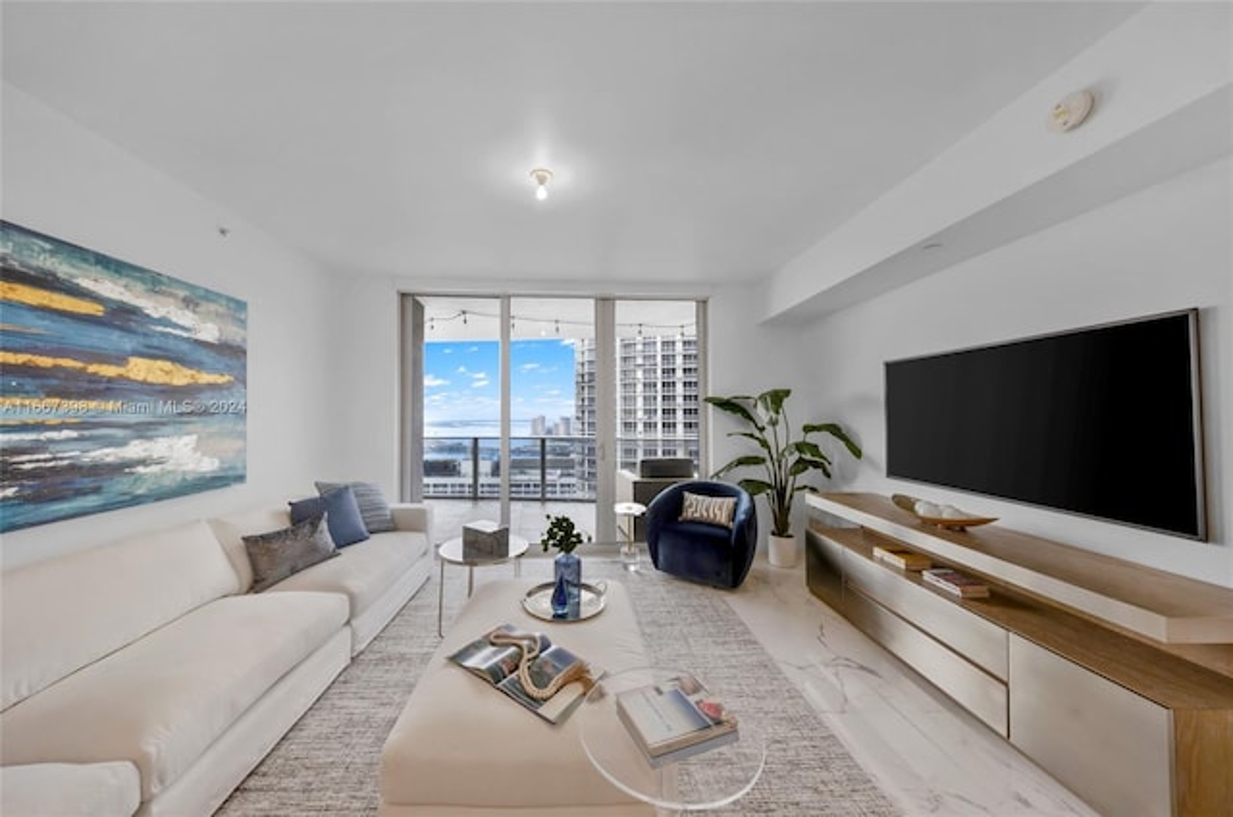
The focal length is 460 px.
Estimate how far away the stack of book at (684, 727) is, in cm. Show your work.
Edges: (627, 732), (724, 707)
Real size ≈ 29.0 cm
Size in the image = √((724 - 627)² + (732 - 707)²) = 100 px
Distance = focal length · real size / size in the image = 460 · 29.0 / 100 = 133.4 cm
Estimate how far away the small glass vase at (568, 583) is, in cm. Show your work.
Edges: (567, 553), (565, 619)
Real size ≈ 32.3 cm
Size in the image = √((567 - 565)² + (619 - 553)²) = 66 px
Distance = focal length · real size / size in the image = 460 · 32.3 / 66 = 225.1 cm
